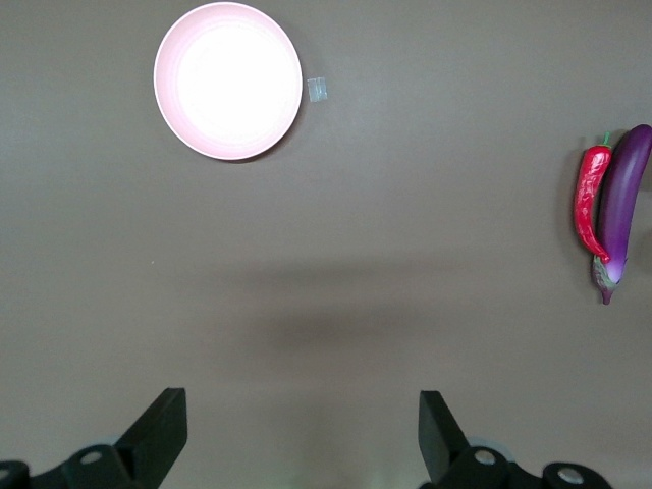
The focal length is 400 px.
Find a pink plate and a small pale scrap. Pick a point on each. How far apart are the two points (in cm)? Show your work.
Pink plate: pixel (226, 80), depth ≈ 53.7 cm
Small pale scrap: pixel (318, 91), depth ≈ 54.2 cm
Gap in the image plane ≈ 12.6 cm
Depth gap = 54.2 − 53.7 = 0.5 cm
Distance = √(gap in the image plane² + depth gap²) = √(12.6² + 0.5²) = 12.6 cm
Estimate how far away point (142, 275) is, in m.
0.598
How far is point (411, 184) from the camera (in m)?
0.562
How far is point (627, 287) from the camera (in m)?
0.583
